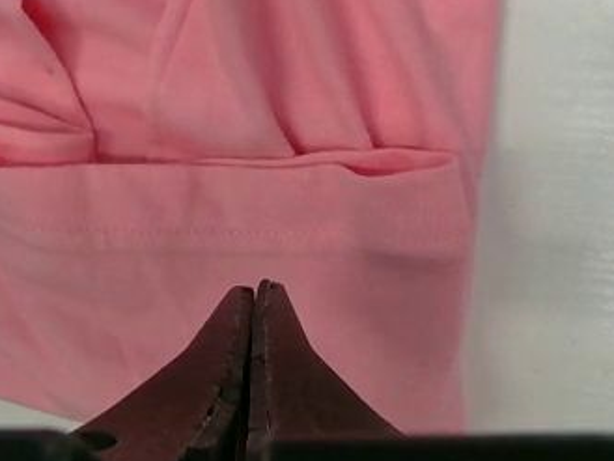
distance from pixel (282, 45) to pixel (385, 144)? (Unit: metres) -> 0.033 metres
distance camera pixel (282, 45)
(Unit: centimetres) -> 17.1 centimetres
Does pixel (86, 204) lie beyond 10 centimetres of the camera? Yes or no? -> yes
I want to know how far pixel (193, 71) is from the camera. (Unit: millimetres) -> 179 millimetres
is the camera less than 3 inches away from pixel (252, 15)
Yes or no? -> no
